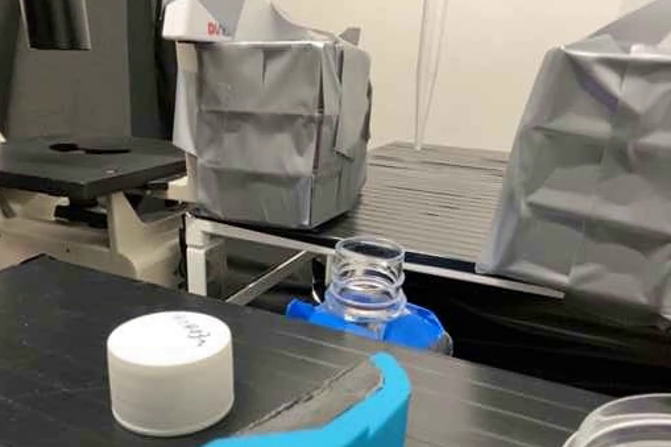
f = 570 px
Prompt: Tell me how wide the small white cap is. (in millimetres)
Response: Maybe 37 millimetres.

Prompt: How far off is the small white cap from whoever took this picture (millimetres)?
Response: Roughly 170 millimetres.

